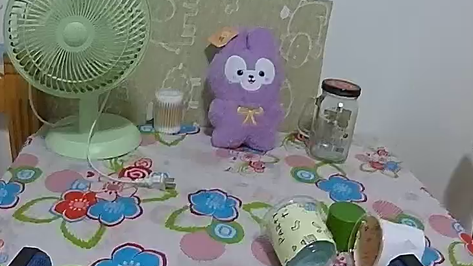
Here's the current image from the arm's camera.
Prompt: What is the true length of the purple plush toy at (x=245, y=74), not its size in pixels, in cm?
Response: ~21.5 cm

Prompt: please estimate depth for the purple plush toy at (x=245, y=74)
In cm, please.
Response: ~70.8 cm

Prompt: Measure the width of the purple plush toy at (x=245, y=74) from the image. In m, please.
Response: ~0.127 m

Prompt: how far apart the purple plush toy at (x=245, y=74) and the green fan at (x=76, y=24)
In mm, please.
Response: ~318 mm

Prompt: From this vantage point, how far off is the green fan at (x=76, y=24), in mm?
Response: ~510 mm

